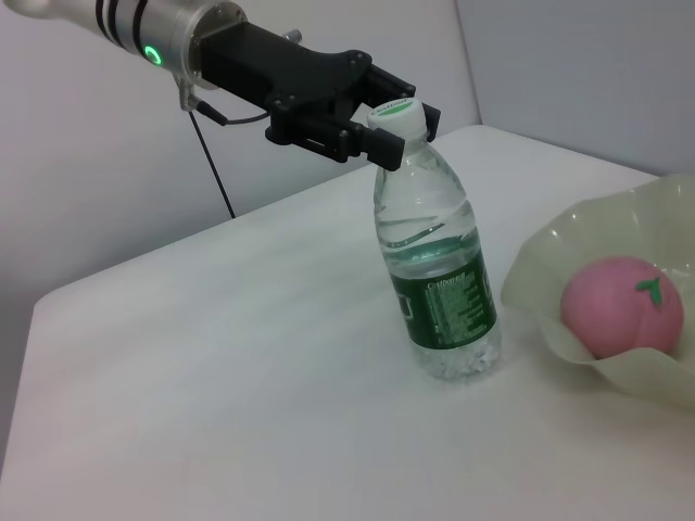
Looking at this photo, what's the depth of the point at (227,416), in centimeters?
~47 cm
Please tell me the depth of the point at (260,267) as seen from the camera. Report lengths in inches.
~26 in
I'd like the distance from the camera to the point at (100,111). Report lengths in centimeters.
~76 cm
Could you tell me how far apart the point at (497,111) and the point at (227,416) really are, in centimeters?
~54 cm
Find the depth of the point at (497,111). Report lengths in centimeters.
~83 cm
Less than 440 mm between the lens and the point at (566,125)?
no
